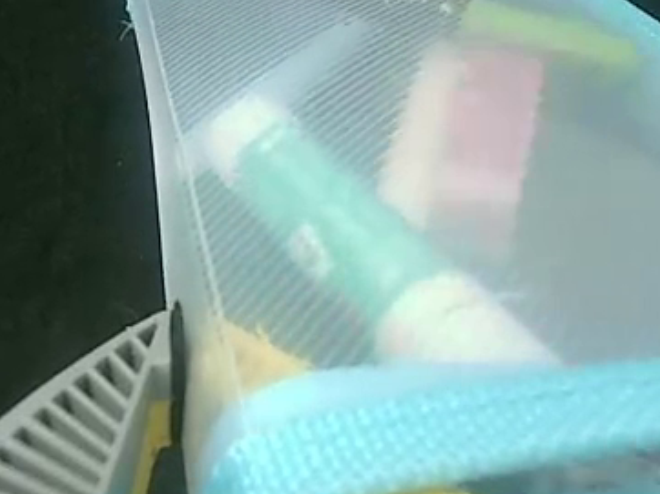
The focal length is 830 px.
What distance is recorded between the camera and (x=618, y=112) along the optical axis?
242 mm

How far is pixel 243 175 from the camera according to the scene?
19.1 centimetres

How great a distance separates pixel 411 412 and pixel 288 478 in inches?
0.69

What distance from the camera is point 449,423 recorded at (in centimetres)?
10.2

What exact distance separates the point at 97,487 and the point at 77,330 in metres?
0.15

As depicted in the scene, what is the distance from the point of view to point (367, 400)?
0.10 metres

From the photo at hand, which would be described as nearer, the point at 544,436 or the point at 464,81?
the point at 544,436

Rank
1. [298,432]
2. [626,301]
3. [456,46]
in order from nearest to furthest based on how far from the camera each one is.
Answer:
[298,432]
[626,301]
[456,46]

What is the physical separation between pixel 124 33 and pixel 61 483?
0.20 metres

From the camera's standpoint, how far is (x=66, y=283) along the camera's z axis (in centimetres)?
23.9

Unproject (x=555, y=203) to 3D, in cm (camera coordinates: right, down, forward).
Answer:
(5.7, -1.1, 21.6)

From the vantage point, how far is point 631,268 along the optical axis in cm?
20.1

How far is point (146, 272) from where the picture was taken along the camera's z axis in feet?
0.80

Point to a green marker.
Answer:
[341,232]

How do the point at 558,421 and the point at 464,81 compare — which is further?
the point at 464,81

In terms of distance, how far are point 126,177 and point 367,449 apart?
173 millimetres

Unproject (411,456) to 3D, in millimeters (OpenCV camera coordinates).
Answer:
(9, 24, 97)

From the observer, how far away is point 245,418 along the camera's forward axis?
101mm

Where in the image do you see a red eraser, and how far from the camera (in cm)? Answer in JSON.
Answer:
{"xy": [487, 128], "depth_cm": 23.2}
